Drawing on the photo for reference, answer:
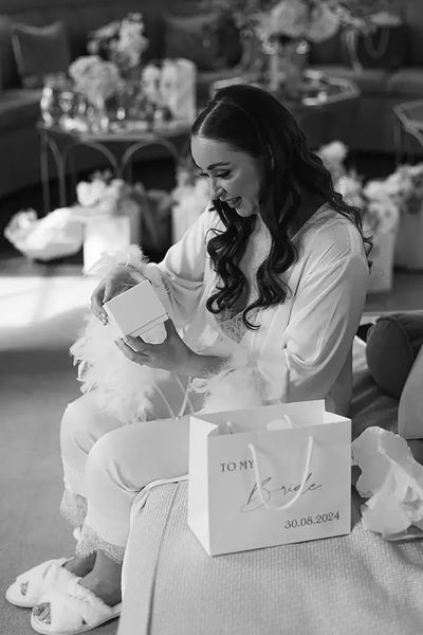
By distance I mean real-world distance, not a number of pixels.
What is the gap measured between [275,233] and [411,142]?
4586mm

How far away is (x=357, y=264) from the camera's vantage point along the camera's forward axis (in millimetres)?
1713

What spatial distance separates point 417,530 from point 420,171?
109 inches

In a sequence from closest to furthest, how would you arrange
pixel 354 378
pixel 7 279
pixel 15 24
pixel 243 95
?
pixel 243 95 → pixel 354 378 → pixel 7 279 → pixel 15 24

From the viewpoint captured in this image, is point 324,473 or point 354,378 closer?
point 324,473

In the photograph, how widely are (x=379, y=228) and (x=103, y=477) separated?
2.38m

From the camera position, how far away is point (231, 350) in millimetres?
1729

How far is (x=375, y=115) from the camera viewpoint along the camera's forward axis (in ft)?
20.4

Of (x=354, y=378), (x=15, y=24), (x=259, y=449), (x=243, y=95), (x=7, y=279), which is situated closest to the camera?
(x=259, y=449)

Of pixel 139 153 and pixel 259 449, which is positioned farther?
pixel 139 153

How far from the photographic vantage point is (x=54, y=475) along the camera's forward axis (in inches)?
98.2

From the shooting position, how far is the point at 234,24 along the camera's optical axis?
15.3 ft

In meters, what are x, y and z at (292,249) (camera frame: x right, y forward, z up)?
(0.14, 1.77, 0.12)

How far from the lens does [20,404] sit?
294cm

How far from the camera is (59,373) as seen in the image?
10.4 ft

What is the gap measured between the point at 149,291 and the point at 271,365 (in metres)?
0.26

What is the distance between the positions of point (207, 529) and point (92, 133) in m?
3.02

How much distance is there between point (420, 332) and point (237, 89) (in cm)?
61

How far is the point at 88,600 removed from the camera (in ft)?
6.00

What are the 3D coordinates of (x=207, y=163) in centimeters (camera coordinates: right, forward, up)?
(-1, 171, 26)

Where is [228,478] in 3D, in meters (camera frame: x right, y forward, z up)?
(0.03, 1.44, -0.23)

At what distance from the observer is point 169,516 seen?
5.23 ft

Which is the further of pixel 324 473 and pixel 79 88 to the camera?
pixel 79 88
